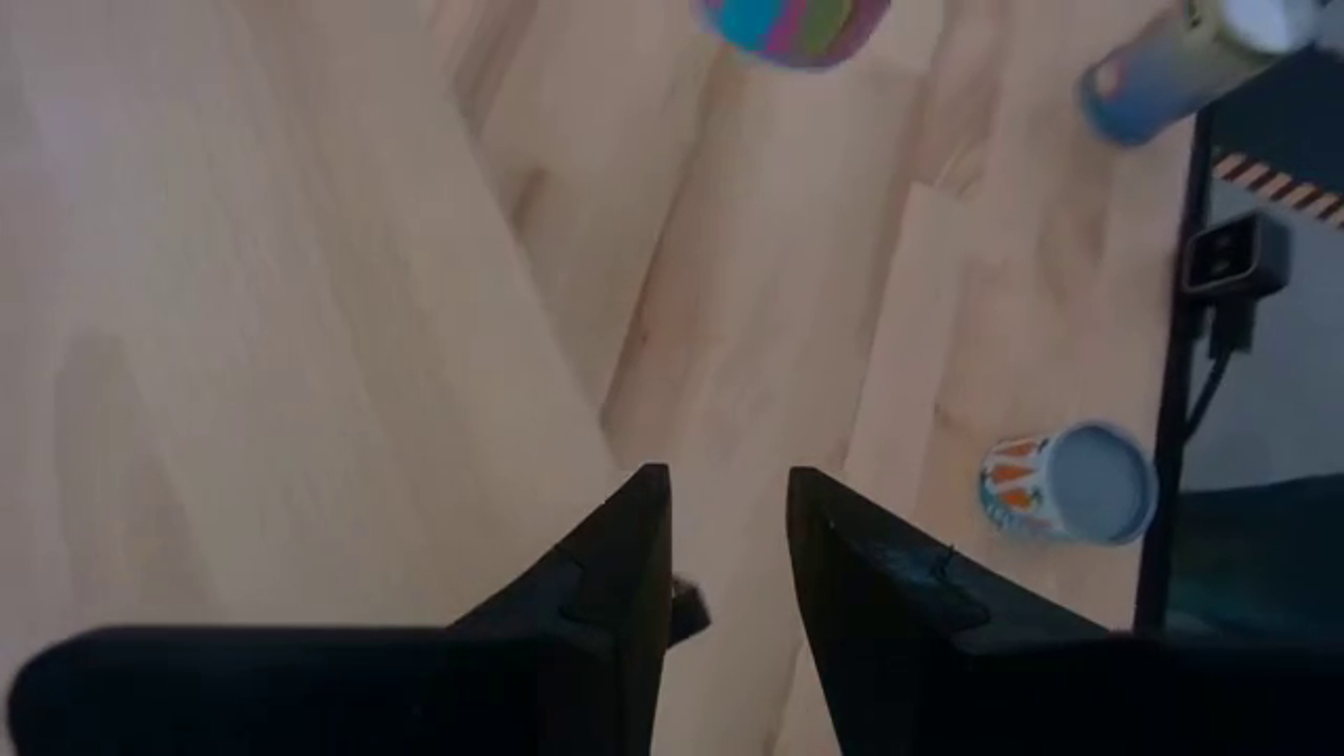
the can at (1072, 479) breadth: 0.057 metres
the can at (1072, 479) depth value: 0.357 metres
